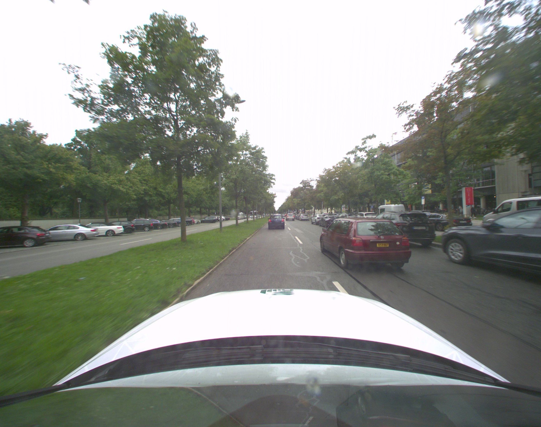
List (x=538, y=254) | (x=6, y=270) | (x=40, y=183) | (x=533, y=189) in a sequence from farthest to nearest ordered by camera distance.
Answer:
1. (x=533, y=189)
2. (x=40, y=183)
3. (x=6, y=270)
4. (x=538, y=254)

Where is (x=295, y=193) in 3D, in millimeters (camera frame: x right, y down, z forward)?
(5914, -5177, 56691)

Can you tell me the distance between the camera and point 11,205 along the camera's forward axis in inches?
1219

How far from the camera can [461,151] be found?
10.1m

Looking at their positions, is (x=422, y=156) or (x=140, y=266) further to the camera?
(x=422, y=156)

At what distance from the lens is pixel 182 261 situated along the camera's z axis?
582cm

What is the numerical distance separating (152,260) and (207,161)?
371 centimetres

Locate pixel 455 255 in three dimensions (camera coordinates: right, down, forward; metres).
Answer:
(5.45, 1.27, 6.07)

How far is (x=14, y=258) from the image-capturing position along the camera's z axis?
31.1 ft

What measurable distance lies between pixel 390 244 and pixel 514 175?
37.3 m

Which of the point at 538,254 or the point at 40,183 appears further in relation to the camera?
the point at 40,183

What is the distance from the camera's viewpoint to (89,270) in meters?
4.83

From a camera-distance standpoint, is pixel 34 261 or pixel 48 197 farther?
pixel 48 197

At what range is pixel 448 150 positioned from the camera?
9.31m

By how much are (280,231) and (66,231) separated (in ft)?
57.4

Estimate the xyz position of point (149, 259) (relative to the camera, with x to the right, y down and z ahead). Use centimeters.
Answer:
(-383, 145, 622)

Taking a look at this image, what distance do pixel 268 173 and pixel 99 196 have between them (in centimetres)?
2044

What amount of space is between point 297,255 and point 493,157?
10.2 metres

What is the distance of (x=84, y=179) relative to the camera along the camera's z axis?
21.6 metres

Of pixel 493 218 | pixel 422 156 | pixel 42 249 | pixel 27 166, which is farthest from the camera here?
pixel 27 166

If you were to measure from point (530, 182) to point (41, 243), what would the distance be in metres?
50.6

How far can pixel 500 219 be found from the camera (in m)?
5.03

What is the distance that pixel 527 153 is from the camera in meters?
6.55
